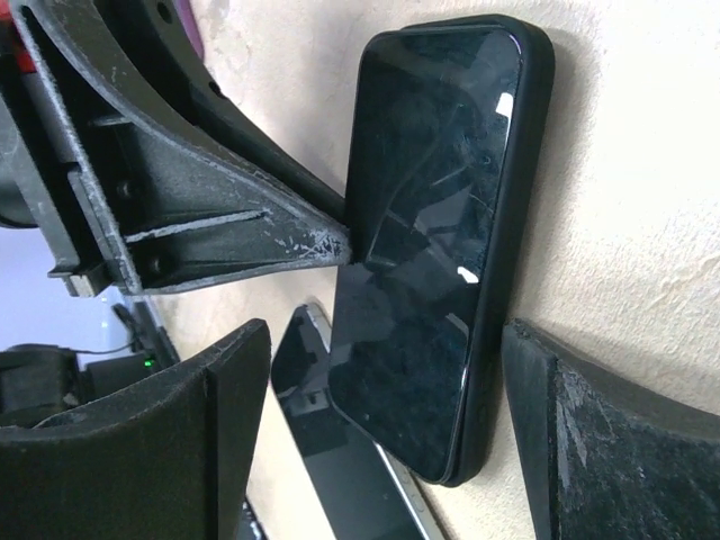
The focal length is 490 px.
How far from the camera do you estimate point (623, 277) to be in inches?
4.80

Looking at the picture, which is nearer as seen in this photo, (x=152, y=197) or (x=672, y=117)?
(x=672, y=117)

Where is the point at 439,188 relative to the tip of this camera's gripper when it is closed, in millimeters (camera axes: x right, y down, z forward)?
(17, -43, 0)

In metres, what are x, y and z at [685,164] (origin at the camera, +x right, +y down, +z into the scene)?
(0.075, -0.024, 0.108)

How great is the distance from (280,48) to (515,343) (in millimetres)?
205

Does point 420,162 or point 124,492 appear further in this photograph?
point 420,162

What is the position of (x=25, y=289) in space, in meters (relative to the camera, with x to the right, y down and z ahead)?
(-0.450, 0.027, 0.681)

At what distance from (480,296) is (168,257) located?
4.66 inches

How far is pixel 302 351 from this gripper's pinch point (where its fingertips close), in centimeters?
11.5

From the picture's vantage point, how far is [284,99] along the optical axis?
0.851ft

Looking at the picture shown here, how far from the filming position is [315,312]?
247 millimetres

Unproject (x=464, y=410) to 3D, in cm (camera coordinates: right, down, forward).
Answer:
(3.3, 4.4, 15.1)

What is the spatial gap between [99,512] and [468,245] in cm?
10.9

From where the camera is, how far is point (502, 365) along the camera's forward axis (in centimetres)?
15.1

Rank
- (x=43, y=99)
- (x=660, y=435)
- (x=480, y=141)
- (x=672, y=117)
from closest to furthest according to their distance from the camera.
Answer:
1. (x=660, y=435)
2. (x=672, y=117)
3. (x=480, y=141)
4. (x=43, y=99)

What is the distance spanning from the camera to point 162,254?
188 mm

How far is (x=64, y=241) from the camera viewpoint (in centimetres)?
17.3

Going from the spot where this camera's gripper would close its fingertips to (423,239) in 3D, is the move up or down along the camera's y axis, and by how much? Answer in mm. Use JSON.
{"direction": "up", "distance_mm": 28}

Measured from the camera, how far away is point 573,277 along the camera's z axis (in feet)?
0.439

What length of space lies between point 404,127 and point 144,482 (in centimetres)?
12.4

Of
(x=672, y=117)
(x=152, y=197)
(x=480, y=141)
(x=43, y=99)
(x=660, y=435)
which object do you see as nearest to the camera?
(x=660, y=435)

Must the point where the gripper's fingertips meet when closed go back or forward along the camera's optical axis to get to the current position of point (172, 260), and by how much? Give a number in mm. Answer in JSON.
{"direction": "forward", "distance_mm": 41}

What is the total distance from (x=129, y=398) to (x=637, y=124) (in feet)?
0.417

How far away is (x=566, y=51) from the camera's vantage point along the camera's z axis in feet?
0.425

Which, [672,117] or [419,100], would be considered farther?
[419,100]

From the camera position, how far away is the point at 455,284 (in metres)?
0.148

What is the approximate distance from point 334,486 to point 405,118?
0.176 m
